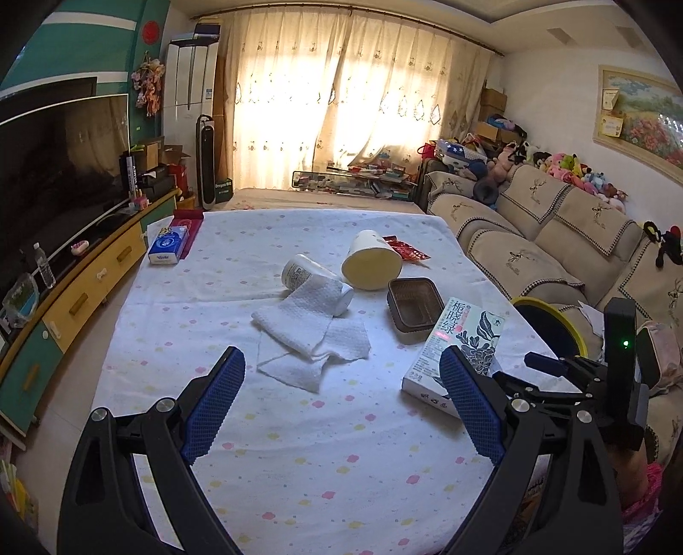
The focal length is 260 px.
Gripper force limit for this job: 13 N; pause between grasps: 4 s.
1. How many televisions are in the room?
One television
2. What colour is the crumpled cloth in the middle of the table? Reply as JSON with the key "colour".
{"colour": "white"}
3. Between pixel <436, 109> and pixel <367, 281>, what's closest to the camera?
Of pixel <436, 109> and pixel <367, 281>, the camera is closer to pixel <367, 281>.
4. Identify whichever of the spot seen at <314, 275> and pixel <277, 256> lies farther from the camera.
Given the spot seen at <314, 275> and pixel <277, 256>, the farther one from the lens is pixel <277, 256>.
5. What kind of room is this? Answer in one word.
Lounge
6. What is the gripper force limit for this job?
13 N
